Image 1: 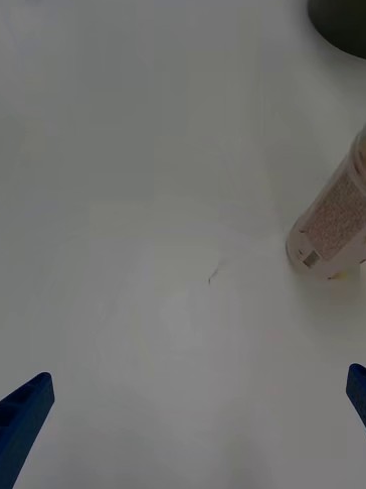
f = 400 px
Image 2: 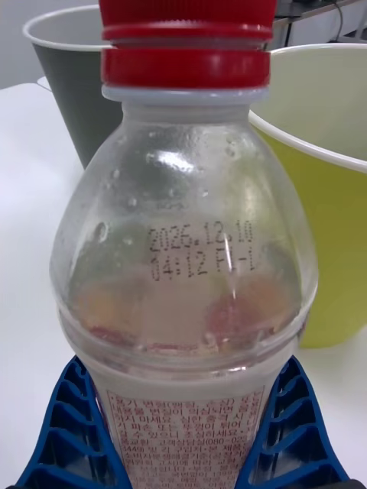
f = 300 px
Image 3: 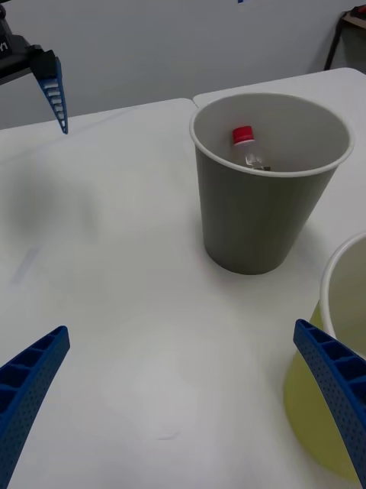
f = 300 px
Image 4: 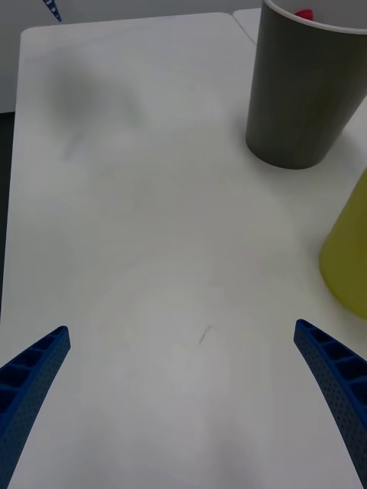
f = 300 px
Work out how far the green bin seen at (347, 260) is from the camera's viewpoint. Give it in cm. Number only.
36.0
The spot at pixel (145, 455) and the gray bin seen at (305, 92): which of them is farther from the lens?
gray bin seen at (305, 92)
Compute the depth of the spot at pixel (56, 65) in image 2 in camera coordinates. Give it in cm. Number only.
29.6
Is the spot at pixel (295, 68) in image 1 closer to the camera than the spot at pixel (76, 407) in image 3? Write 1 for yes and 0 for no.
0
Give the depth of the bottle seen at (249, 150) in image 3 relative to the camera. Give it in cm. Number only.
46.7
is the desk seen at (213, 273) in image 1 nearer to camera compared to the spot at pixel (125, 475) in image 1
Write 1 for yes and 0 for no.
0
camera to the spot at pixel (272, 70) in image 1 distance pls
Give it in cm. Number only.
46.5
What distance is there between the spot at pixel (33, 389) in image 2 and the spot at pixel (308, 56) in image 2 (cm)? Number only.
38.3
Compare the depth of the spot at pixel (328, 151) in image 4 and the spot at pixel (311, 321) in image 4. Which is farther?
spot at pixel (328, 151) in image 4
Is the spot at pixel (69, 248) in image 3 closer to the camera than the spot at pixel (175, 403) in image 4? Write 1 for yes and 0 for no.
0
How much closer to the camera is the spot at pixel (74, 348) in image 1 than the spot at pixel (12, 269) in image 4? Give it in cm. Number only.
8.2
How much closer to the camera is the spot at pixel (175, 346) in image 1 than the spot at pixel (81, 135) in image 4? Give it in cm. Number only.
23.4
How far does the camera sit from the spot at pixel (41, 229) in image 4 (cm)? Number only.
43.1
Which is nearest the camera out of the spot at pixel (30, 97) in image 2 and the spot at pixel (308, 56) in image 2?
spot at pixel (308, 56) in image 2
